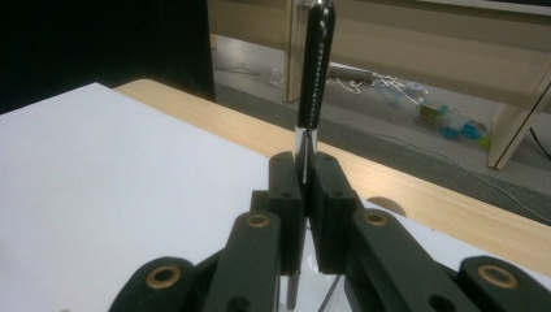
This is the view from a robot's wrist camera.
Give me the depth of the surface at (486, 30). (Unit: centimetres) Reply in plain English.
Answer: The distance between the lens and the surface at (486, 30) is 111.7 centimetres.
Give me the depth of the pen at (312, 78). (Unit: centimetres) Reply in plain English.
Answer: The distance between the lens and the pen at (312, 78) is 8.2 centimetres.
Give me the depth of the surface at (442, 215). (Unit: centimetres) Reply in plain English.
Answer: The distance between the lens and the surface at (442, 215) is 31.0 centimetres.
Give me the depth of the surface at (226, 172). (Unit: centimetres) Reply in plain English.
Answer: The distance between the lens and the surface at (226, 172) is 33.6 centimetres.
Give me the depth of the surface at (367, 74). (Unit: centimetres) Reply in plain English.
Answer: The distance between the lens and the surface at (367, 74) is 211.5 centimetres.
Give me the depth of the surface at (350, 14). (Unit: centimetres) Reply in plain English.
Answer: The distance between the lens and the surface at (350, 14) is 136.2 centimetres.
